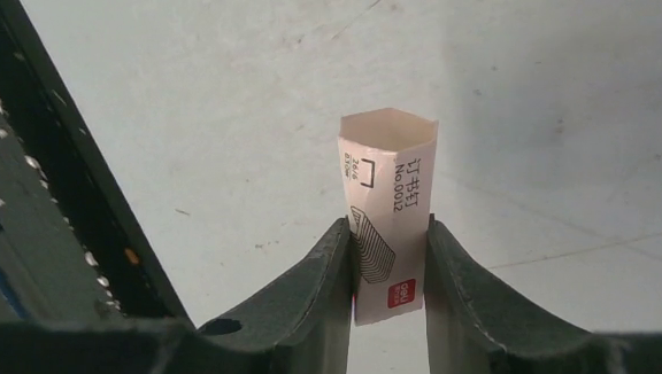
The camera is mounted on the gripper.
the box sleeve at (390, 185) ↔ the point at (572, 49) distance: 9 cm
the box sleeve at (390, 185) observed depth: 12 cm
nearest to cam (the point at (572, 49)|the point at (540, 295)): The point at (572, 49)
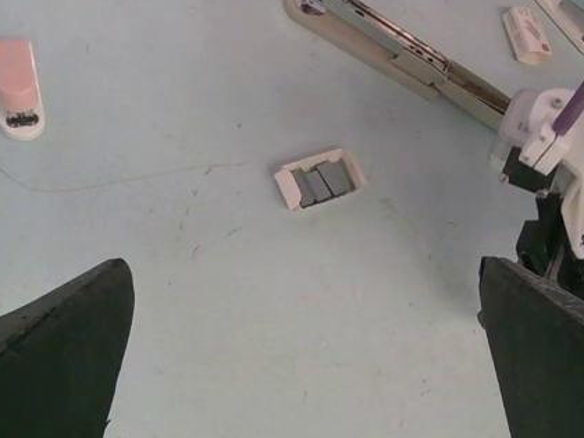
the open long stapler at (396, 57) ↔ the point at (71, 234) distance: 29 cm
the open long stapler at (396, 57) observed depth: 49 cm
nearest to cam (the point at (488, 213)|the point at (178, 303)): The point at (178, 303)
